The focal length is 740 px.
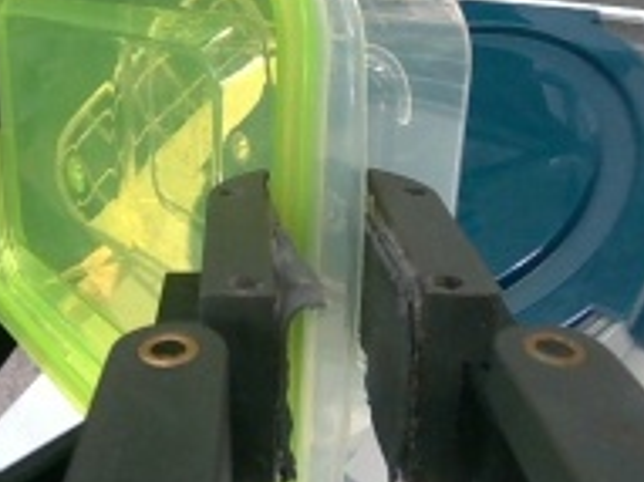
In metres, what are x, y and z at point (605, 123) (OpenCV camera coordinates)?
(0.078, -0.033, 0.209)

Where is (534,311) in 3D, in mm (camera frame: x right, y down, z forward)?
(50, 17, 182)

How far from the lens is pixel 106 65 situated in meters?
0.174

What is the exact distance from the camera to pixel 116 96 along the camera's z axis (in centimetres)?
17.5

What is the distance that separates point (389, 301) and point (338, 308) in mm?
15

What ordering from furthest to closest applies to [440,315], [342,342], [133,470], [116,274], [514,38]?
[514,38] > [116,274] > [342,342] > [440,315] > [133,470]

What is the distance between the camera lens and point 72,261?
20.4cm

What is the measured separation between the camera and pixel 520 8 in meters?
0.248

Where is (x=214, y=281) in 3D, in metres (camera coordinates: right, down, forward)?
(-0.011, 0.004, 0.076)

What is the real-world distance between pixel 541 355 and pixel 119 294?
0.493ft

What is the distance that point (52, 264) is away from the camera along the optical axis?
0.207 metres

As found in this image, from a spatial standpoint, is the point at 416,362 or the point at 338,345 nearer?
the point at 416,362

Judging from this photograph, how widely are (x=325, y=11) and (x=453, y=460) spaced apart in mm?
53

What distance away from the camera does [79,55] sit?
0.582 feet

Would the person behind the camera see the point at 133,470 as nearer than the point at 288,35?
Yes

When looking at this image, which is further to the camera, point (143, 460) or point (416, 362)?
point (416, 362)

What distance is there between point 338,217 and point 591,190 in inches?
4.83

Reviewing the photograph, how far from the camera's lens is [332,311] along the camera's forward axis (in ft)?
0.321

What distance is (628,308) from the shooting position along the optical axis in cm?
17.5

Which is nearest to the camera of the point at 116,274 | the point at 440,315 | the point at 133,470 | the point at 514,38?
the point at 133,470

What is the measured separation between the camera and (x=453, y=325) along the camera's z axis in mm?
76

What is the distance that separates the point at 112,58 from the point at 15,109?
42 mm

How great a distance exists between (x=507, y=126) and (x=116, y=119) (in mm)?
115
